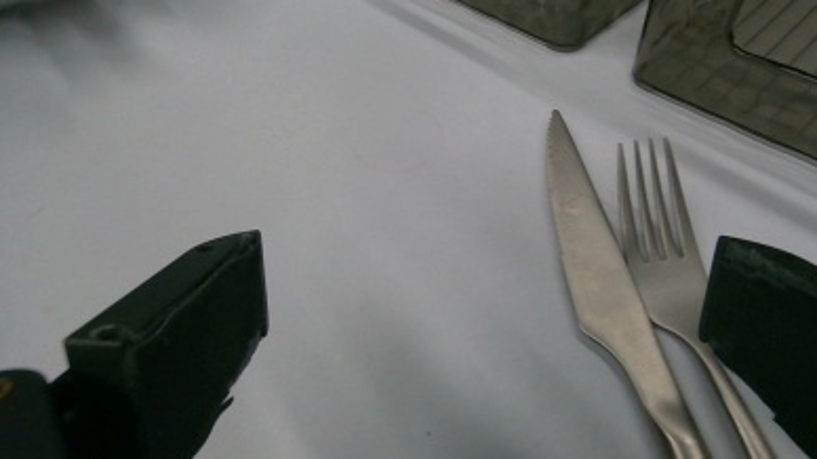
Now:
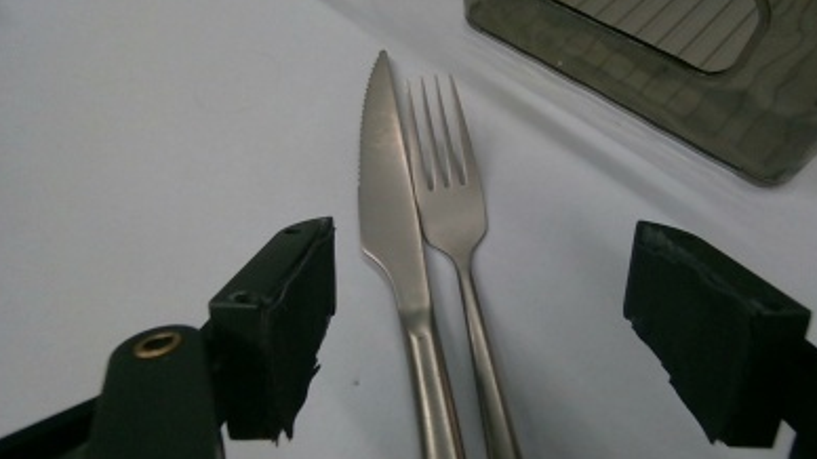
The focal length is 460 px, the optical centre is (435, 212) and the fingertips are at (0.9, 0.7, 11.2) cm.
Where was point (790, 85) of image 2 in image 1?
out of view
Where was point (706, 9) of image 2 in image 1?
out of view
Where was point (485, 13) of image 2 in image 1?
[655, 73]
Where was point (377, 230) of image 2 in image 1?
[595, 307]
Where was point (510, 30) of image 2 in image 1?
[688, 89]
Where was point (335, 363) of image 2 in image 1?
out of view
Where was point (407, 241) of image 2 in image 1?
[632, 320]
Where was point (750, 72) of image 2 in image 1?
out of view
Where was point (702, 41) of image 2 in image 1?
out of view
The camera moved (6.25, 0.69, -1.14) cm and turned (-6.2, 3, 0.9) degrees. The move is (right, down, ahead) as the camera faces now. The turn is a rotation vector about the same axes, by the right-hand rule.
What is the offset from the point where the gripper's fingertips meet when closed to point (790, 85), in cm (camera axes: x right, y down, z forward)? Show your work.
Same point in image 1: out of view, so can't triangulate
Depth ≈ 12.8 cm
Right of the camera = (x − centre x) × depth ÷ focal length = (790 − 435) × 12.8 ÷ 460 = 9.9 cm
Down from the camera = (y − centre y) × depth ÷ focal length = (85 − 212) × 12.8 ÷ 460 = -3.5 cm
Offset = (right, down, depth) − fingertips = (9.9, -3.5, 12.8) − (0.9, 0.7, 11.2) = (9.0, -4.2, 1.6) cm
Would closing now pinch that exact spot? no
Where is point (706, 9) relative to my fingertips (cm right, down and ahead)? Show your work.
Same point in image 1: out of view, so can't triangulate
Depth ≈ 13.1 cm
Right of the camera = (x − centre x) × depth ÷ focal length = (706 − 435) × 13.1 ÷ 460 = 7.7 cm
Down from the camera = (y − centre y) × depth ÷ focal length = (9 − 212) × 13.1 ÷ 460 = -5.8 cm
Offset = (right, down, depth) − fingertips = (7.7, -5.8, 13.1) − (0.9, 0.7, 11.2) = (6.8, -6.5, 1.9) cm
Would closing now pinch that exact spot? no
